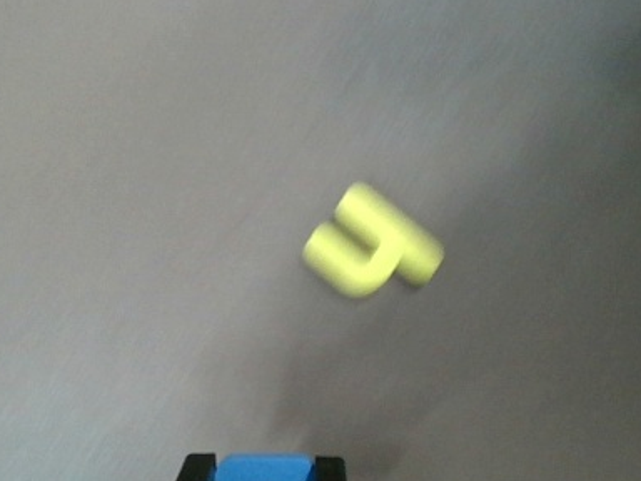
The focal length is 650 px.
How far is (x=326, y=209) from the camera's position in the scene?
191 mm

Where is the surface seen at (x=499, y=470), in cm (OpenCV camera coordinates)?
(5.3, 6.8, 18.9)

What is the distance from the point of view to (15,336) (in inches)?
7.53

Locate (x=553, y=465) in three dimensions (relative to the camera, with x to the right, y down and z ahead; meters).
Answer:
(0.069, 0.066, 0.189)

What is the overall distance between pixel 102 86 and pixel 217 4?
4.2cm

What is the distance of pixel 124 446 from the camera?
0.623 feet

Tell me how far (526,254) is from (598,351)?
3.5 centimetres

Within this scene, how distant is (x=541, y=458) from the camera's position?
0.620 ft

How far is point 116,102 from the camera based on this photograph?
0.632 feet

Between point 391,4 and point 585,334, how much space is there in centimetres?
11.2

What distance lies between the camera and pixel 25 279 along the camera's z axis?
19.2cm

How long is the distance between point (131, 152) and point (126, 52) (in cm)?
3.0

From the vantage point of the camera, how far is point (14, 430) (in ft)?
0.625

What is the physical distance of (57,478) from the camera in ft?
0.623

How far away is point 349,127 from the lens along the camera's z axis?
0.192 metres

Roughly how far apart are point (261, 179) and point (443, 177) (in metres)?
0.053

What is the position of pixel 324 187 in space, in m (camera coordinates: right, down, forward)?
(0.001, -0.015, 0.192)
